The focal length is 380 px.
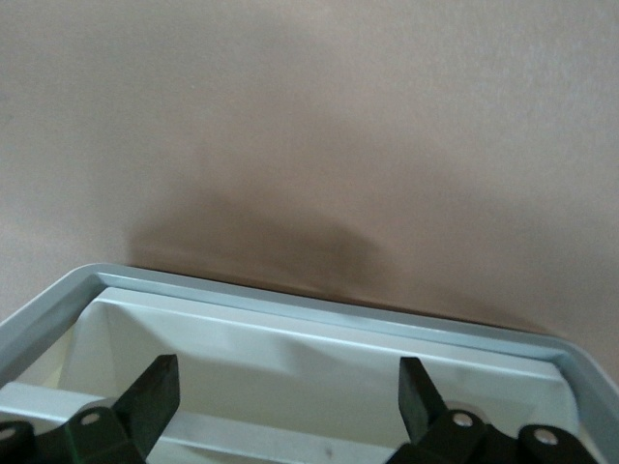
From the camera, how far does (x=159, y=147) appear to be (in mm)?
188

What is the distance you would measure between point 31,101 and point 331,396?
0.22 m

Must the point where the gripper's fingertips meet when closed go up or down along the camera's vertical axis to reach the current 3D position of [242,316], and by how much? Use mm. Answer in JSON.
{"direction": "up", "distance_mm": 20}

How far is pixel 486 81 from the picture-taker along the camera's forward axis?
0.16 m

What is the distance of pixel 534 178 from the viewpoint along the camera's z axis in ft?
0.56

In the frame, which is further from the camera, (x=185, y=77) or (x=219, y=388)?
(x=219, y=388)

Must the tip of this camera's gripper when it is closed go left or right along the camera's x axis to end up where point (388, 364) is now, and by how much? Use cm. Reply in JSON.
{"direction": "right", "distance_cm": 4.8}

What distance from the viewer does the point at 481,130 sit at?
0.17 m

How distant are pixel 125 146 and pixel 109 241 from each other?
60mm

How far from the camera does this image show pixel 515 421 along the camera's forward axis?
0.19 m

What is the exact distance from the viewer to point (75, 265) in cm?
22.8

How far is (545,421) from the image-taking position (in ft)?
0.60

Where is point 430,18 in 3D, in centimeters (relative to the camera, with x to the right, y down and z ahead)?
(4.8, -8.8, 15.0)

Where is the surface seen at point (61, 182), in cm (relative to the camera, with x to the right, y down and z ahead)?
(-13.8, -3.0, 20.4)

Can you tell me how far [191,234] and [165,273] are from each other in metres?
0.03

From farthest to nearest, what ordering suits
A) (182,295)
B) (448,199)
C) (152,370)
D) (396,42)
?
(182,295), (448,199), (396,42), (152,370)

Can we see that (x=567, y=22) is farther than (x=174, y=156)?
No

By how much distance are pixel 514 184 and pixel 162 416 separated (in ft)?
0.58

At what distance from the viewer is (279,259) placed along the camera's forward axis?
8.15 inches

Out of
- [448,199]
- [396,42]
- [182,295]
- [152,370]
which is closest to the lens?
[152,370]

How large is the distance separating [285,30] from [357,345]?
148 millimetres

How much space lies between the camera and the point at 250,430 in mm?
135

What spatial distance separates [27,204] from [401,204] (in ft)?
0.69

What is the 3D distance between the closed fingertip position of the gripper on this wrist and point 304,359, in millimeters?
30

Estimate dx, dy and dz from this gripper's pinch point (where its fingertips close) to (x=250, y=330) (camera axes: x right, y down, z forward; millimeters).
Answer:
(-21, -14, 26)

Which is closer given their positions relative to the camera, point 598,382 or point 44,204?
point 598,382

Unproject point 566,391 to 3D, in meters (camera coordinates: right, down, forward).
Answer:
(0.121, 0.074, 0.176)
